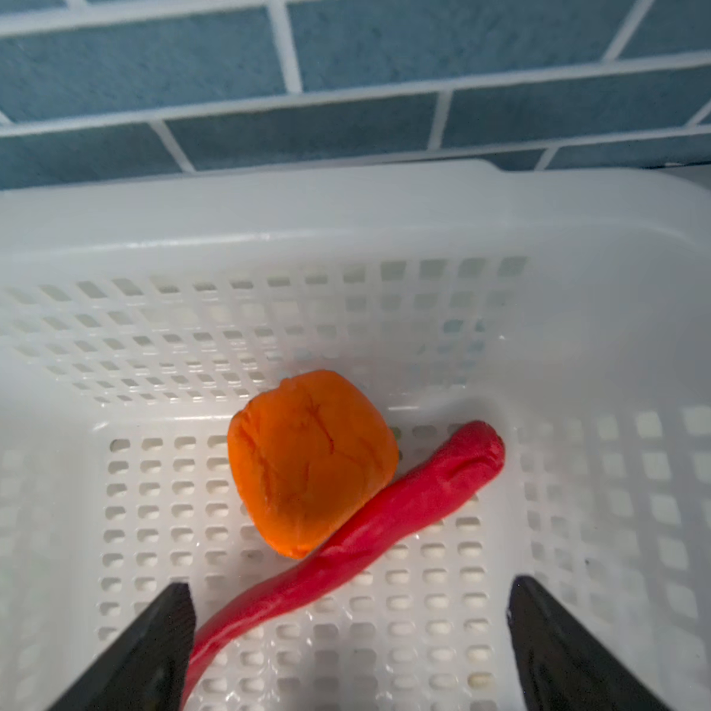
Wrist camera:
As the image shows it, is the red chili seen at (381, 523) left or right of the white basket seen at (258, 209)?
=> right
Should the gripper go up or down in the frame to retreat from the white basket seen at (258, 209)?
=> down
In camera depth, does carrying the white basket seen at (258, 209) to the red chili seen at (381, 523) take it farther from the lens or closer to the lens?
=> farther
To reach the white basket seen at (258, 209) in this image, which way should the red chili seen at (381, 523) go vertically?
=> up
